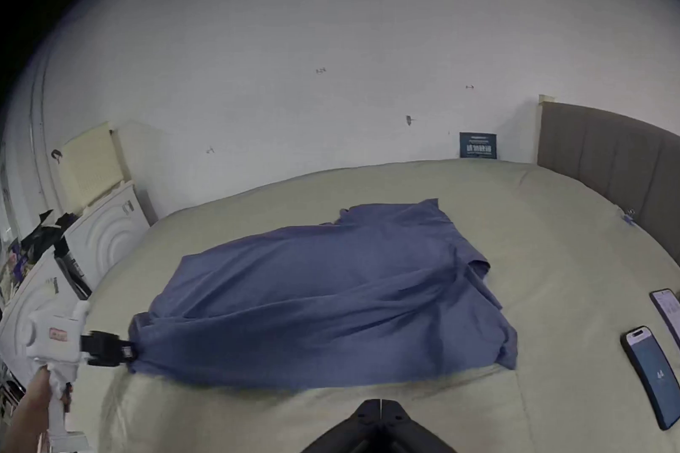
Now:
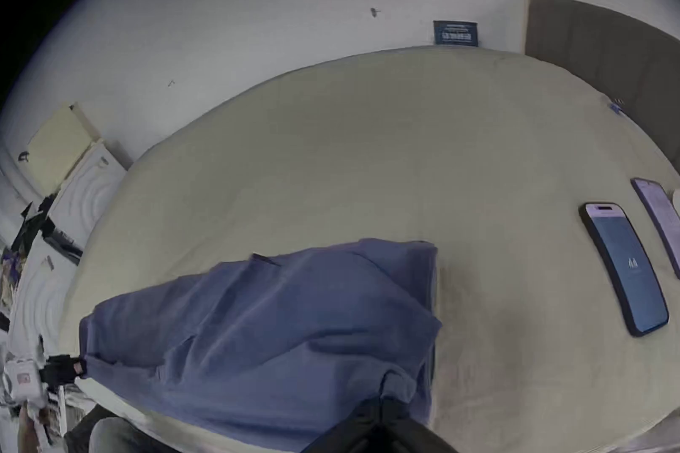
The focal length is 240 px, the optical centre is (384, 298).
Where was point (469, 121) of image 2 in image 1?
[528, 260]
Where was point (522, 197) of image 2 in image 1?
[584, 339]
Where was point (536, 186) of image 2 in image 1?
[591, 326]
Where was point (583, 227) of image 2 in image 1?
[626, 356]
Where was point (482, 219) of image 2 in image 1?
[561, 366]
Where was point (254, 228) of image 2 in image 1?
[345, 366]
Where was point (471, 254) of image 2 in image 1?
[559, 399]
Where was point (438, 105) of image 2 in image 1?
[497, 240]
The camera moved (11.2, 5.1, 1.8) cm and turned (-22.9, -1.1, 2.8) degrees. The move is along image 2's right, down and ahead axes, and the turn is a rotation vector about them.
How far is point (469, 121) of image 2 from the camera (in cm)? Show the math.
Same point in image 1: (528, 260)
Lens distortion: too large to triangulate
Estimated depth ≈ 26.5 cm
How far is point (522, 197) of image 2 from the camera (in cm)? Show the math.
Same point in image 1: (584, 339)
Lens distortion: too large to triangulate
Estimated depth ≈ 20.5 cm
